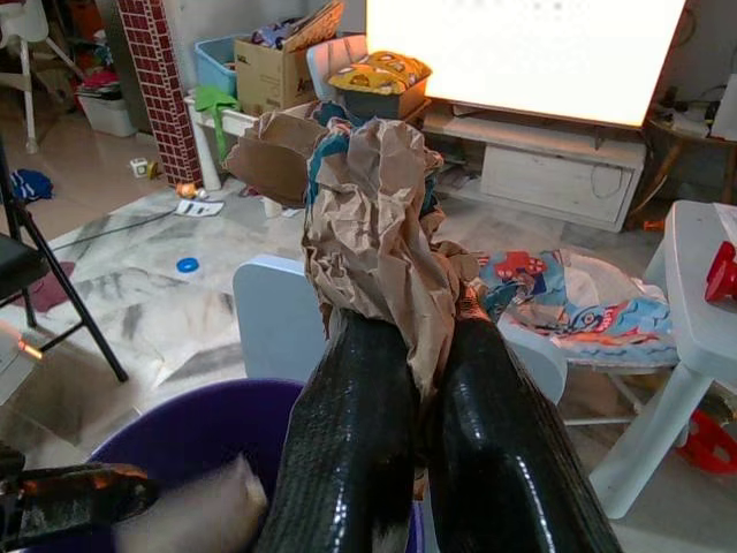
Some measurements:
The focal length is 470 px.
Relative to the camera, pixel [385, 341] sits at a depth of 0.067 m.
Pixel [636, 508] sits 0.912 m from the camera.
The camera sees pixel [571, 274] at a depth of 1.224 m.
